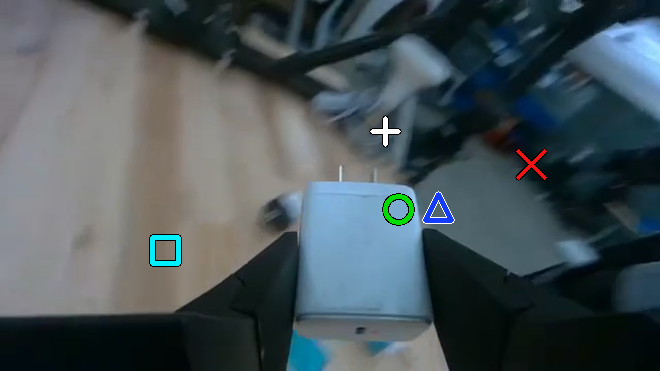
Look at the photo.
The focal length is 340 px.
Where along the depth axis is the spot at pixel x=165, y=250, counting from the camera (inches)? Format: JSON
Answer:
{"result_in": 9.3}
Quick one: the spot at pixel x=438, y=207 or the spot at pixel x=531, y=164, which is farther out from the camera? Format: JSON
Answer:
{"result": "spot at pixel x=531, y=164"}
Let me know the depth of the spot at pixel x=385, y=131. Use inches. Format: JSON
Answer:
{"result_in": 22.4}
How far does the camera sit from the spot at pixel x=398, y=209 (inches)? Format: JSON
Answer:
{"result_in": 4.1}
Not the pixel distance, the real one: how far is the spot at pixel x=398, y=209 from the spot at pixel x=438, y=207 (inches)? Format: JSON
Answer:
{"result_in": 114.0}
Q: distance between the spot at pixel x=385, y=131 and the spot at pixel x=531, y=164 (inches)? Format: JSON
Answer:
{"result_in": 223.0}
